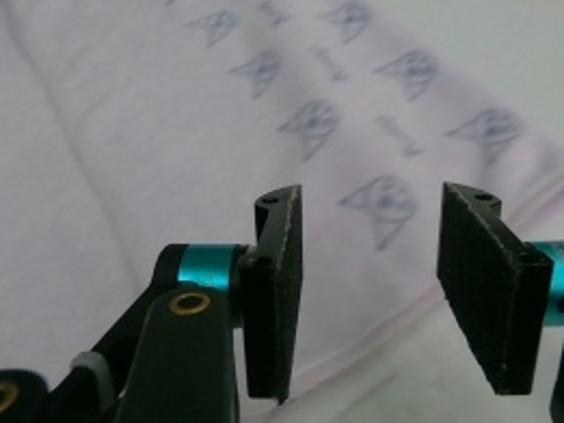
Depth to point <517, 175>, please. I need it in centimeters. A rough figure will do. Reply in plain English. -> The z-distance from the camera to point <517, 175> is 20 cm.
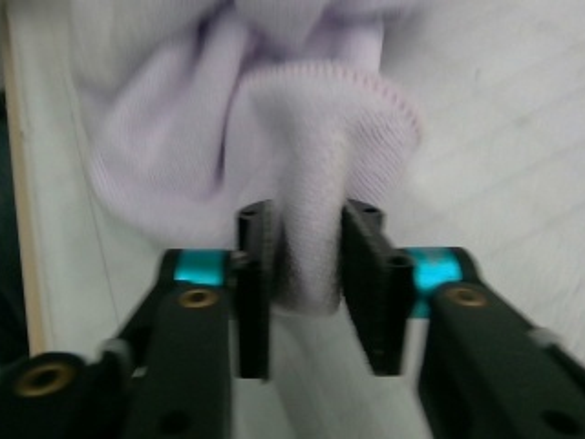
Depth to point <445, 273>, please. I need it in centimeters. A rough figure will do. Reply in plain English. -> The z-distance from the camera to point <445, 273> is 8 cm.
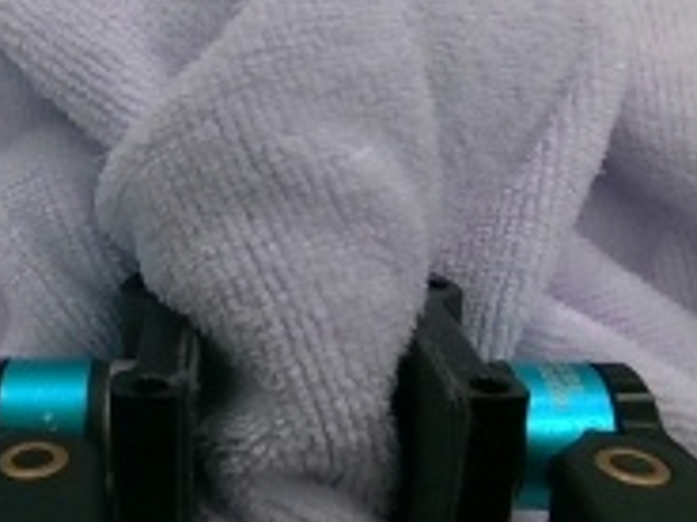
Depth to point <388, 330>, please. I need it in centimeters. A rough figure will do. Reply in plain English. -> The z-distance from the camera to point <388, 330> is 9 cm.
